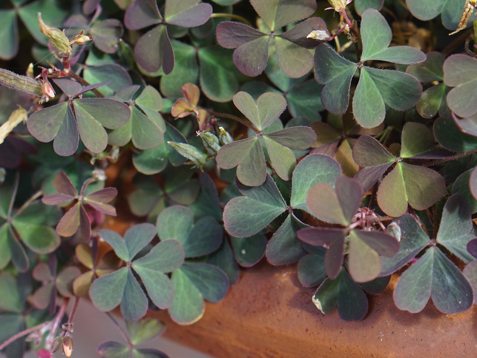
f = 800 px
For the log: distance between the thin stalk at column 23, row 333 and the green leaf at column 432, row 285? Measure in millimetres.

~74 millimetres

